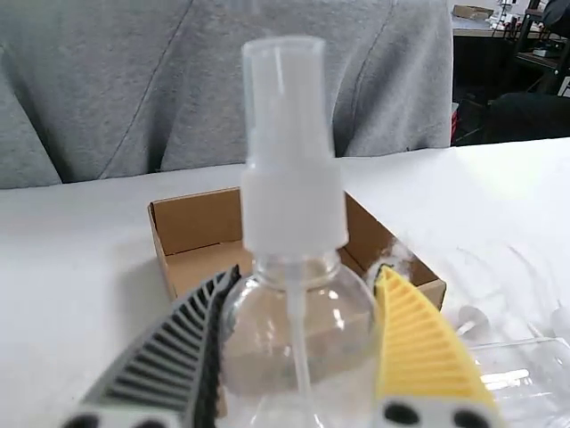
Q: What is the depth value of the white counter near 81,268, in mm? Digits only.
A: 340
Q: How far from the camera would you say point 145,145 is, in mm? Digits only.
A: 467
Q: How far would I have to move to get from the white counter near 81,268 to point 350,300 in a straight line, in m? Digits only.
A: 0.304
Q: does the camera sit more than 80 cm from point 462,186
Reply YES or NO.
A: NO
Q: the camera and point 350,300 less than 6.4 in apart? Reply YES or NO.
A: YES
